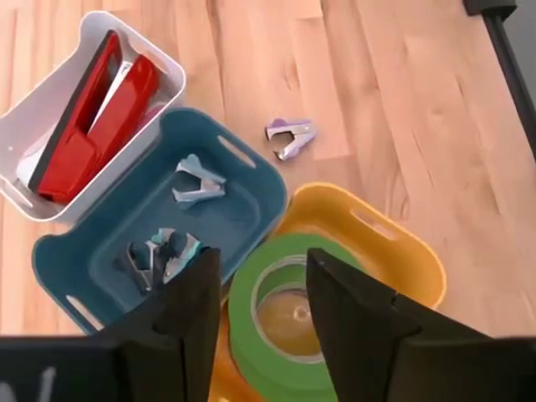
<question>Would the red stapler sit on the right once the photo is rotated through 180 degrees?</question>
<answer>yes</answer>
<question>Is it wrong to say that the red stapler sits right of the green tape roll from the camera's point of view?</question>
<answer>yes</answer>
